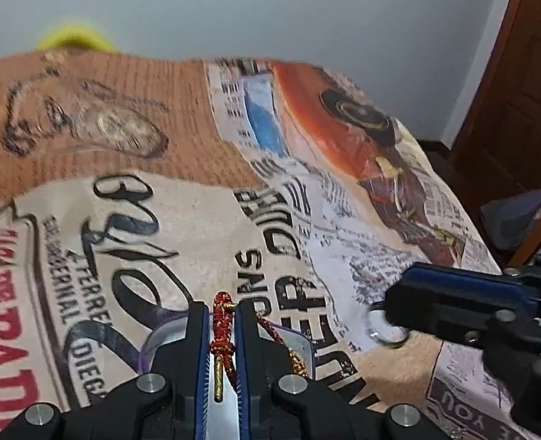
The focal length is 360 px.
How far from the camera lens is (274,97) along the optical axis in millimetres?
632

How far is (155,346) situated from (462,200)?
6.400 ft

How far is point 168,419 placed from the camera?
70mm

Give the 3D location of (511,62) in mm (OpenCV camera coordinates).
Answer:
(1375, -856, 1556)

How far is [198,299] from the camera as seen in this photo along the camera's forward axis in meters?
0.236

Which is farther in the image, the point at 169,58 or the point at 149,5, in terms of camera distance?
the point at 169,58

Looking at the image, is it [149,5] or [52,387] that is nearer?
[52,387]

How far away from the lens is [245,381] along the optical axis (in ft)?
0.273

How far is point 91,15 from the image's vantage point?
95.5cm

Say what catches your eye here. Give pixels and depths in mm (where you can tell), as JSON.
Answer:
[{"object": "bedspread", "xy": [128, 219], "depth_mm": 283}, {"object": "red-and-gold cord", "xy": [219, 344]}, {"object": "bowl", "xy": [224, 434], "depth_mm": 161}]

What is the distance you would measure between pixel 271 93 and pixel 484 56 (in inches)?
71.63

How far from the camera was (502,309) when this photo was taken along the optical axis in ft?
0.336

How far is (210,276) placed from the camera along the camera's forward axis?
0.249 metres

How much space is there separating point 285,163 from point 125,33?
0.978 metres

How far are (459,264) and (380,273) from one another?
152 mm

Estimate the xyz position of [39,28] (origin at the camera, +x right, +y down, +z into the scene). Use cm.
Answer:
(-74.2, -64.5, 89.7)

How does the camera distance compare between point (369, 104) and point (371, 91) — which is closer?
point (369, 104)

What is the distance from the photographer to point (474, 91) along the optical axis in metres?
1.838
